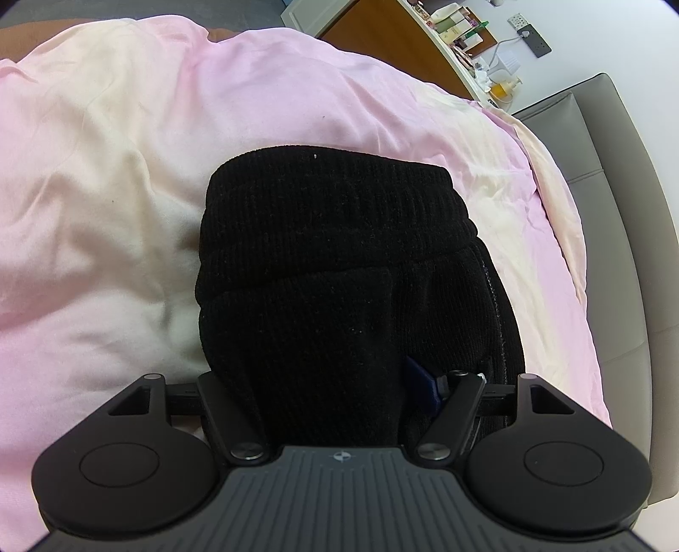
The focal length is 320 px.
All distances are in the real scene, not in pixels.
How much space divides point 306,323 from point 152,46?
7.03 inches

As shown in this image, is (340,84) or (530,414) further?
(340,84)

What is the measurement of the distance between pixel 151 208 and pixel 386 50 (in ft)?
4.384

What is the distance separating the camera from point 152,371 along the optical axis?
0.098m

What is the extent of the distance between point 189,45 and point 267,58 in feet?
0.186

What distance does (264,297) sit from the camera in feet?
0.289

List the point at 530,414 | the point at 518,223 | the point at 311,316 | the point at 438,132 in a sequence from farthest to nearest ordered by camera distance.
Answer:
1. the point at 518,223
2. the point at 438,132
3. the point at 311,316
4. the point at 530,414

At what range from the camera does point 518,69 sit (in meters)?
1.028

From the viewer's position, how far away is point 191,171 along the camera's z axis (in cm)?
11.4

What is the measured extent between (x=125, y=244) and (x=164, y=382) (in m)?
0.053

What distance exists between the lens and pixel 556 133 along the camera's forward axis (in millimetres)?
876

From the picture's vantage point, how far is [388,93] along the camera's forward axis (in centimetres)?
22.3

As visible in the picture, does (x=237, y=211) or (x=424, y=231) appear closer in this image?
(x=237, y=211)

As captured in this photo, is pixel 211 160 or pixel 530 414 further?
pixel 211 160

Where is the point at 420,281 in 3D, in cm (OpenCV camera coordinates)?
(3.0, 0.0, 11.7)

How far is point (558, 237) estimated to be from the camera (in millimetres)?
667

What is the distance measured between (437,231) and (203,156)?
10.5cm

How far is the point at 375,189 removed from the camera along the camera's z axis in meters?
0.109

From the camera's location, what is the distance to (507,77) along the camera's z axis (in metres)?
1.042

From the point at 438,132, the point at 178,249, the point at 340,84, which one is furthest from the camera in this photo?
the point at 438,132

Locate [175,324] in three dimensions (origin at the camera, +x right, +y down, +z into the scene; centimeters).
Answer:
(-6.2, 1.6, 10.7)

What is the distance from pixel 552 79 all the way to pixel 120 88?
157.0 centimetres

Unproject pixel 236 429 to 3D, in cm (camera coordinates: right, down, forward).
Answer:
(-2.5, 3.6, 6.8)
